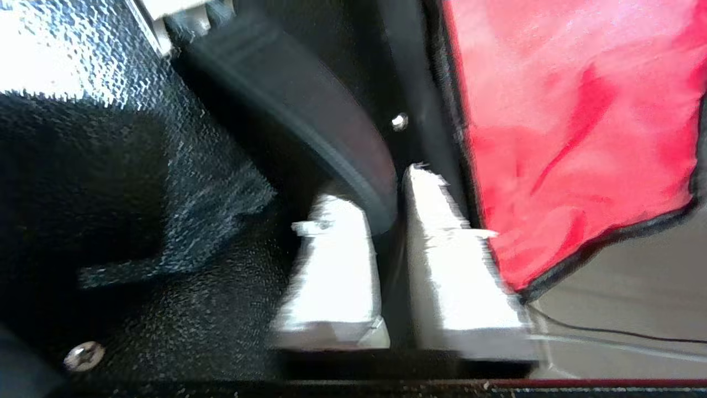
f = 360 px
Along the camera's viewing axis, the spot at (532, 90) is 21.7 cm out.
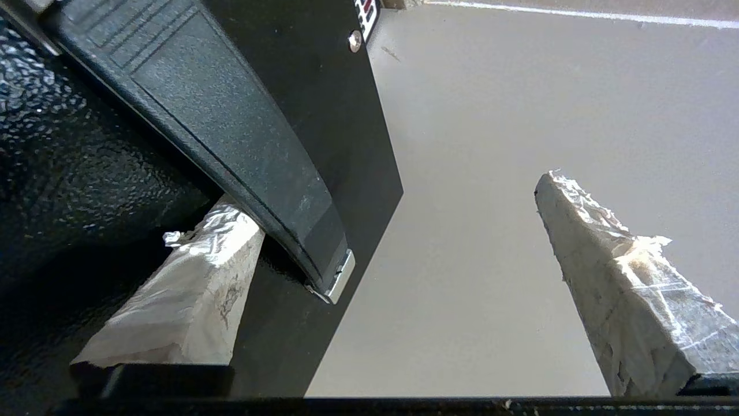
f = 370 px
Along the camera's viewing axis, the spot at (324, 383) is 32.4 cm out.
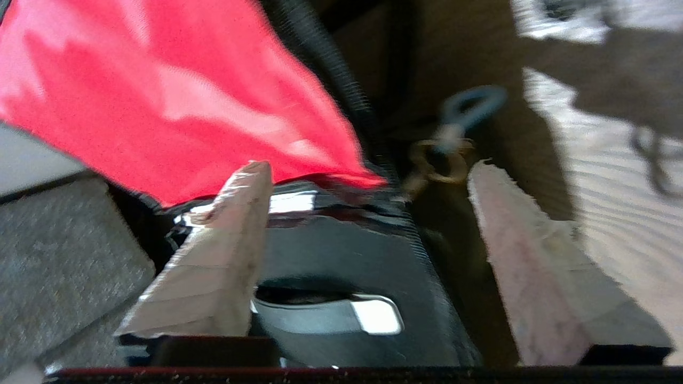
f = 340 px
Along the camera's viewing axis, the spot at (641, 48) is 20.4 cm out.
